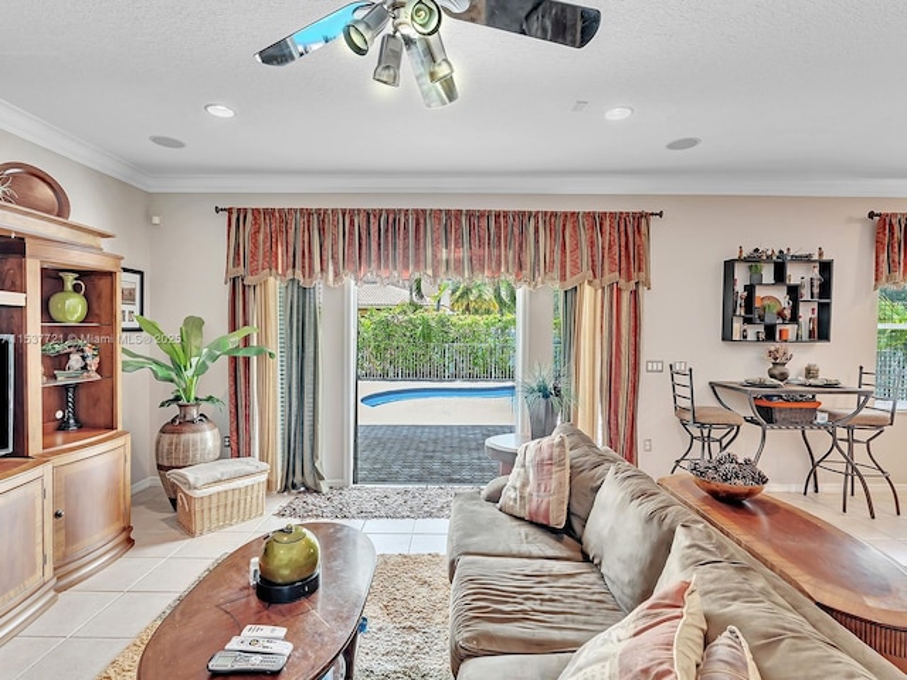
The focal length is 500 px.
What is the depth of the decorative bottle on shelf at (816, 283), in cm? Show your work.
Opposite edges: (816, 263), (816, 299)
Real size across the line of sight ≈ 31.8 cm
Apparent size = 299 − 263 = 36 px
Distance = focal length × real size ÷ apparent size = 500 × 31.8 ÷ 36 = 441.7 cm
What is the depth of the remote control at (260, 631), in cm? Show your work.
Opposite edges: (242, 629), (286, 633)
Real size across the line of sight ≈ 14.8 cm
Apparent size = √((286 − 242)² + (633 − 629)²) = 44 px
Distance = focal length × real size ÷ apparent size = 500 × 14.8 ÷ 44 = 168.2 cm
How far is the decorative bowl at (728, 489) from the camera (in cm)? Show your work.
Opposite edges: (692, 479), (764, 488)
Real size across the line of sight ≈ 39.3 cm
Apparent size = √((764 − 692)² + (488 − 479)²) = 73 px
Distance = focal length × real size ÷ apparent size = 500 × 39.3 ÷ 73 = 269.2 cm
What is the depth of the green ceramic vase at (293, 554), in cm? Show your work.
Opposite edges: (259, 556), (320, 556)
Real size across the line of sight ≈ 23.5 cm
Apparent size = 320 − 259 = 61 px
Distance = focal length × real size ÷ apparent size = 500 × 23.5 ÷ 61 = 192.6 cm
